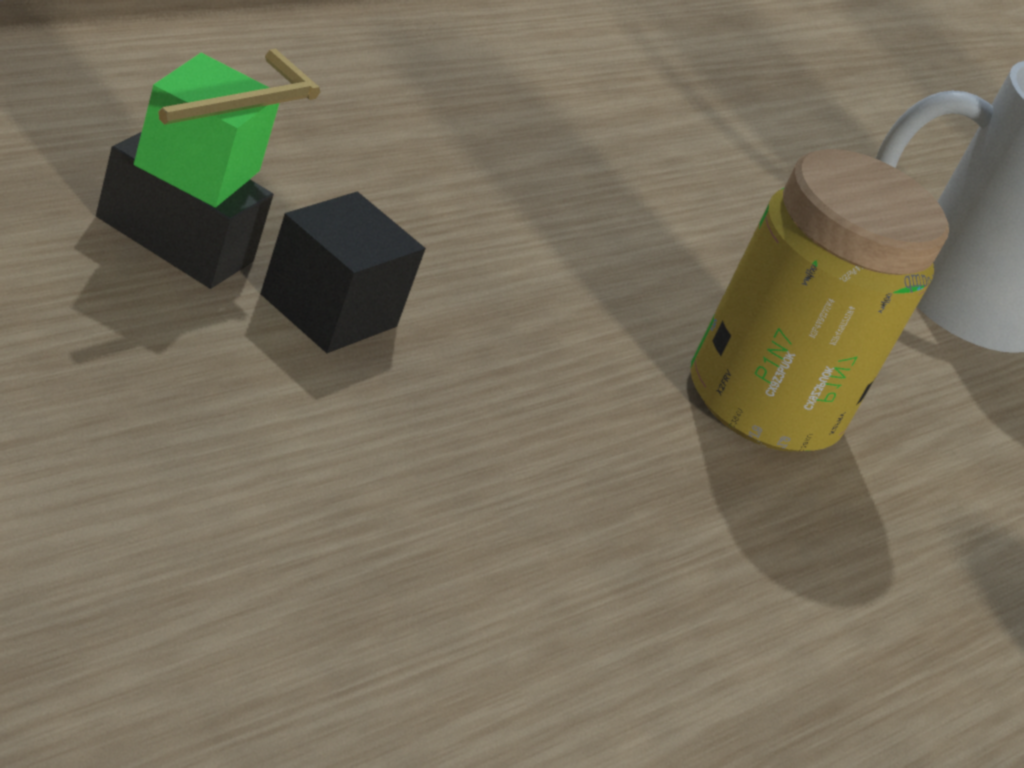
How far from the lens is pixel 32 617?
540 millimetres

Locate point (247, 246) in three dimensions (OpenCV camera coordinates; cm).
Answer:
(-9.9, -5.2, 69.6)

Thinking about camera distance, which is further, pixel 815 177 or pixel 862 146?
pixel 862 146

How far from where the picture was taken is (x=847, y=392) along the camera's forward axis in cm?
70.7

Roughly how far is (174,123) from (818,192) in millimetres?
233

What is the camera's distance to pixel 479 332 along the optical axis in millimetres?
723

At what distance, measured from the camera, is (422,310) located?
2.369ft

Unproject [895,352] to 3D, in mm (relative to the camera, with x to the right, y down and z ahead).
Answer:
(168, -14, 814)

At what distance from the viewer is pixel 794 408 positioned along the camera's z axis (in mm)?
707

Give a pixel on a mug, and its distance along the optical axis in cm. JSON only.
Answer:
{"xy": [978, 217], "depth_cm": 81.7}

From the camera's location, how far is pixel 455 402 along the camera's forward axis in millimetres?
684

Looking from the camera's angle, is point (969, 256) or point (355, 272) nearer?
point (355, 272)

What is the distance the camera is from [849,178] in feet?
2.267

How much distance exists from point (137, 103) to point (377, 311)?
16.0 centimetres

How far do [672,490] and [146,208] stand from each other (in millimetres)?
221

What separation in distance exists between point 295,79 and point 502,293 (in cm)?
12.6

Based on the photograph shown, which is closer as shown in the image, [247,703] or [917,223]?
[247,703]

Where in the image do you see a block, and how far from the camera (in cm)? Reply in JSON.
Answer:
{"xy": [182, 218], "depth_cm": 67.9}

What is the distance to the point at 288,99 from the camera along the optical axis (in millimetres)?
674
